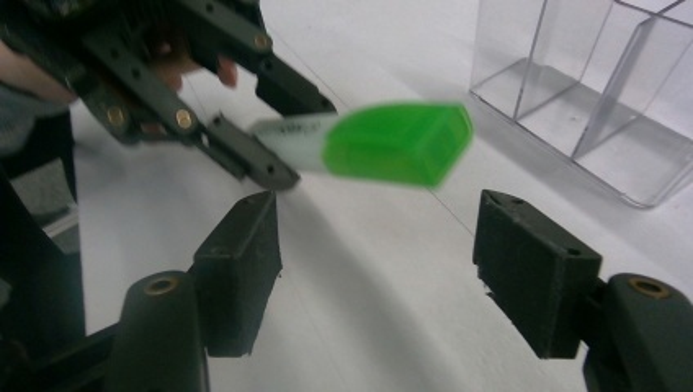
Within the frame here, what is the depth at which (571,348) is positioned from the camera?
0.072 meters

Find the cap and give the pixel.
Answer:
[396, 142]

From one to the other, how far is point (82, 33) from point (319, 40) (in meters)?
0.226

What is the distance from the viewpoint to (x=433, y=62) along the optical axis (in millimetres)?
274

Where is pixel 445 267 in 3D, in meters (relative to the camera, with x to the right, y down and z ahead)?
(0.049, 0.035, 0.176)

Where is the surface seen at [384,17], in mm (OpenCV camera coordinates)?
(36, -165, 327)

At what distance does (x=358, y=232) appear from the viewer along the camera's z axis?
19.7 centimetres

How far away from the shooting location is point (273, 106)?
158 mm

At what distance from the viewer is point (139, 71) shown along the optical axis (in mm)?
126

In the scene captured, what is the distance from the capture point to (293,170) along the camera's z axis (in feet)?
0.445

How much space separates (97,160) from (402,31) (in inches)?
10.65

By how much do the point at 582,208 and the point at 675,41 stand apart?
82 mm

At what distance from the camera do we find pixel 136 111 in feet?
0.417

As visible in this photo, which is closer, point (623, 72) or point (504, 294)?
point (504, 294)

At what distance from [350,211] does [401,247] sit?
0.123ft

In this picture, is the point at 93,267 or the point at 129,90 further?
the point at 93,267

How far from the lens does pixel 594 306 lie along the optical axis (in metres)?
0.066

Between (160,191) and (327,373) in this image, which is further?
(160,191)
